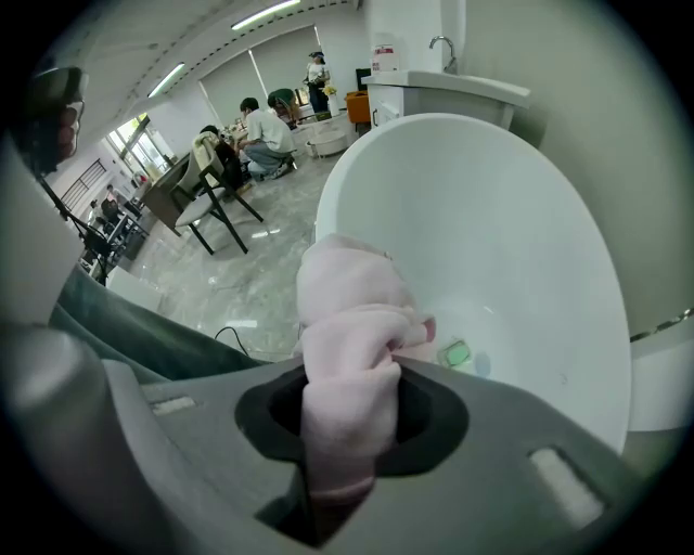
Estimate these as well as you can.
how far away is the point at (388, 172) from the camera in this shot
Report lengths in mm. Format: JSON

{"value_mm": 327}

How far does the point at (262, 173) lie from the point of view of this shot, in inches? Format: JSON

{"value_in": 73.8}

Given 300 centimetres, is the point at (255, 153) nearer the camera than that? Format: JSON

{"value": true}

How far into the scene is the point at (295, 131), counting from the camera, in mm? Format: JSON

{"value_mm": 2337}

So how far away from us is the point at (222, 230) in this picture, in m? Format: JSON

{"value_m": 1.558}

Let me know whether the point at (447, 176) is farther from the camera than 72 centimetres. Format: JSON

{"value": false}

